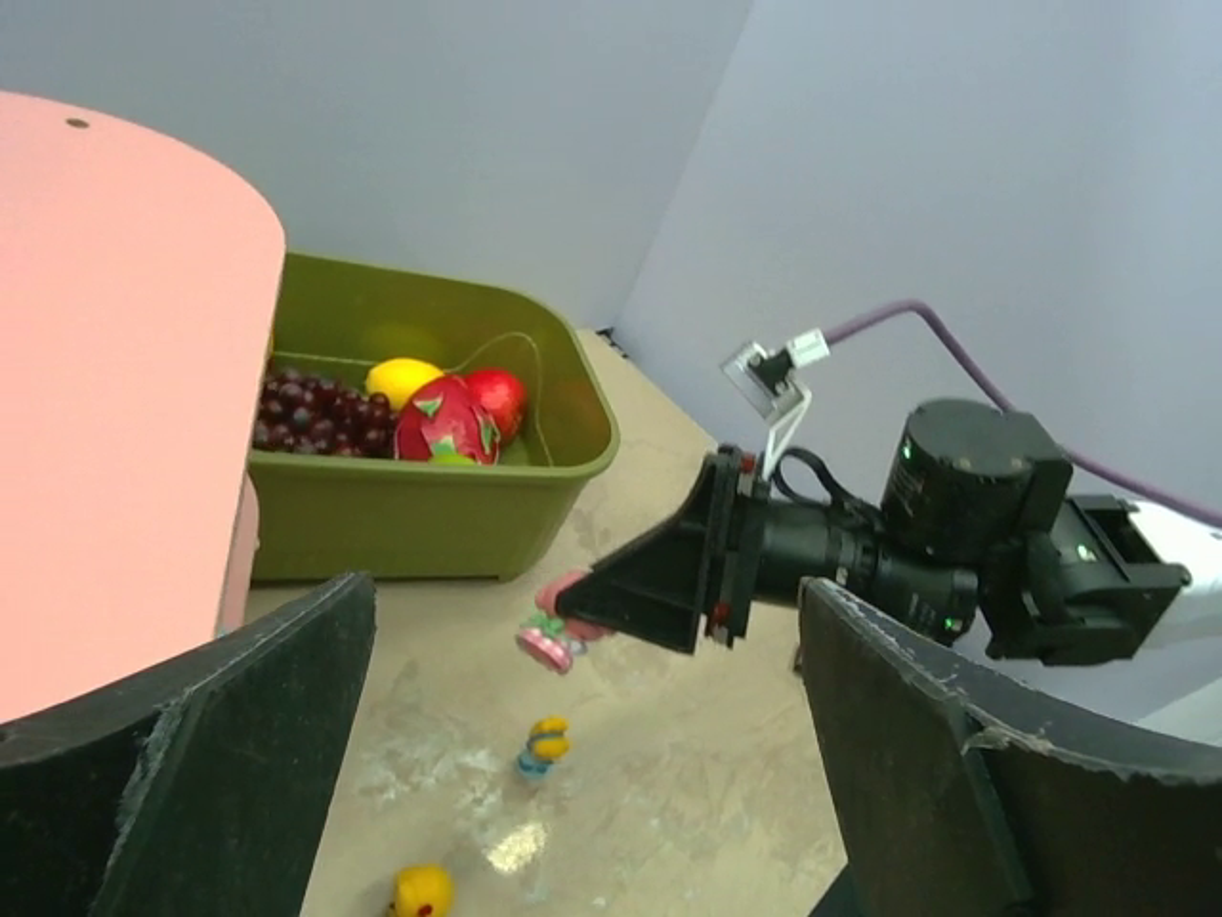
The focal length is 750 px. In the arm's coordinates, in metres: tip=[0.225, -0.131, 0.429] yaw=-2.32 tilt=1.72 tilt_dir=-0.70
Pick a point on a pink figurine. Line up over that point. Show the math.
Pink figurine: at (554, 640)
Spot straight below the gripper: (502, 742)
Offset right in the picture ≈ 0.052 m
Offset up in the picture ≈ 0.153 m
Picture right, in the arm's axes = (cos(yaw), sin(yaw)) = (cos(-2.32), sin(-2.32)) = (-0.681, -0.732)
Picture up, in the arm's axes = (-sin(yaw), cos(yaw)) = (0.732, -0.681)
Move = offset right × picture right + offset up × picture up = 0.052 × (-0.681, -0.732) + 0.153 × (0.732, -0.681) = (0.077, -0.142) m
New position = tip + move = (0.225, -0.131) + (0.077, -0.142) = (0.302, -0.273) m
Length of the move = √(0.077² + (-0.142)²) = 0.162 m
Lined up before moving (within 0.02 m)? 0.162 ≥ 0.02, so no
